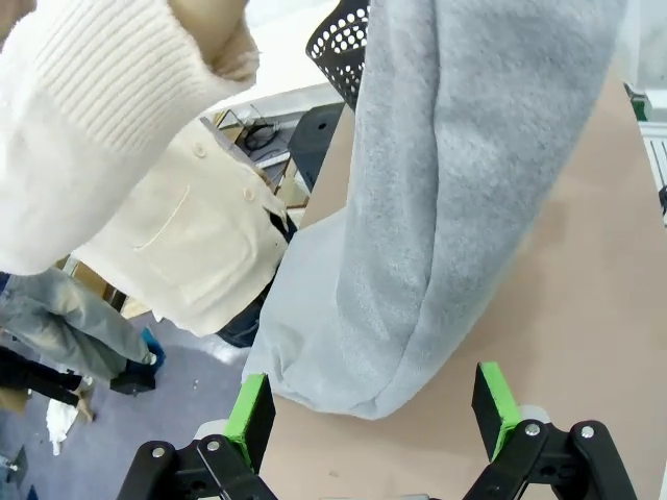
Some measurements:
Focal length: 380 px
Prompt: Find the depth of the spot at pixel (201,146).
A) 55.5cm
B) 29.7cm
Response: A)

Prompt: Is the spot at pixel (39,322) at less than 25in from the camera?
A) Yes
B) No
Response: B)

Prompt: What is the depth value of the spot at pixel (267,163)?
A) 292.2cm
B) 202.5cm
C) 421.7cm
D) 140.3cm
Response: B)

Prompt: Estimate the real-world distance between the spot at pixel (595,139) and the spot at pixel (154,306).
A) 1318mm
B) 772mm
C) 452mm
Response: B)

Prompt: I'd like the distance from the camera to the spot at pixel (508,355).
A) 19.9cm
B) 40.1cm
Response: B)

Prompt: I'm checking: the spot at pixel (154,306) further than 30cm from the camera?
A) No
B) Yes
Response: B)

